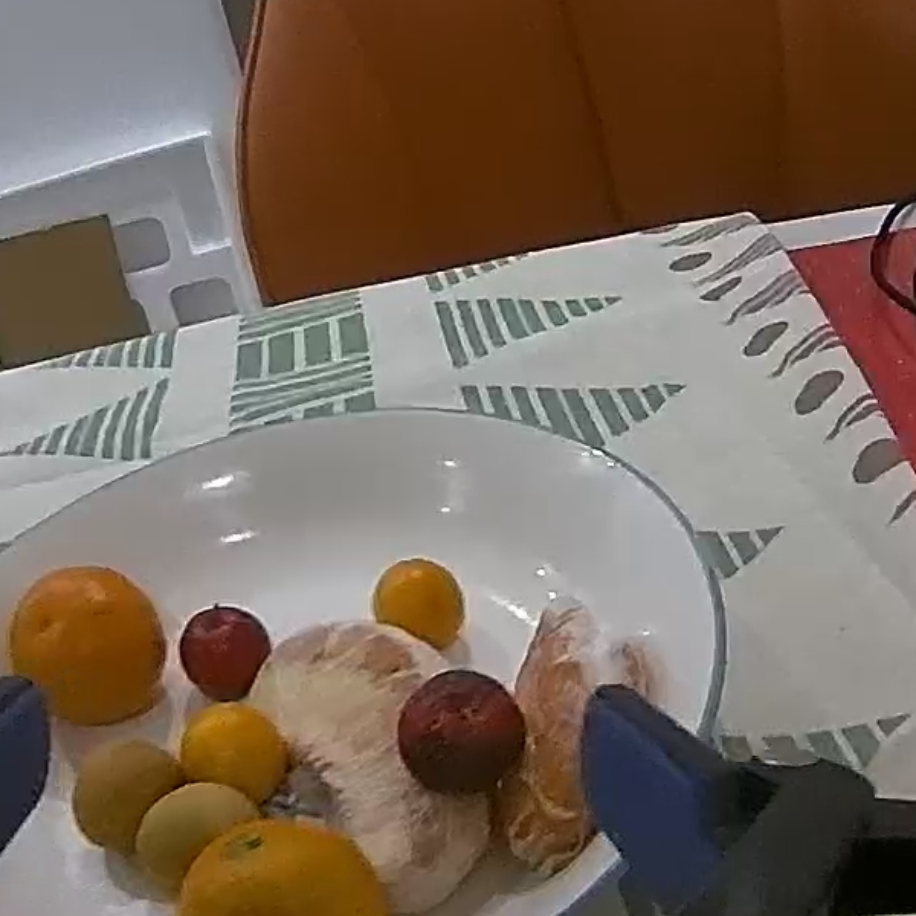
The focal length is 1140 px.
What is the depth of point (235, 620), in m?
0.291
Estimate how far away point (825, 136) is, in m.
0.670
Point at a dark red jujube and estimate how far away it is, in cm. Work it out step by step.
Position in the image: (461, 727)
Edges: (397, 734), (525, 734)
Apparent span = 525 - 397 = 128 px
Physical span: about 2.6 cm
Depth = focal length * physical span / apparent span = 1140 * 2.6 / 128 = 23.2 cm
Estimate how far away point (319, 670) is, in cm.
27.1
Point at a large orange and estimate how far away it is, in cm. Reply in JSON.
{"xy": [284, 909], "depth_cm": 19.5}
